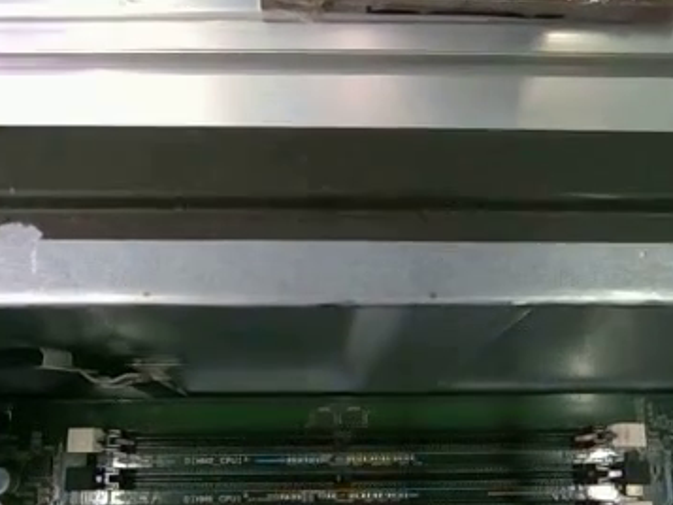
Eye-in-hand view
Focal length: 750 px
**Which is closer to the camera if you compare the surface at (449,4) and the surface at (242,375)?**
The surface at (242,375)

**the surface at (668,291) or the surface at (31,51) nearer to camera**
The surface at (668,291)

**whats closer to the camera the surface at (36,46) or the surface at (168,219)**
The surface at (168,219)

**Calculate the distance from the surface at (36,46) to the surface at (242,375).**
16.1 cm

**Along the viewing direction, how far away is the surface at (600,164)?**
7.8 cm

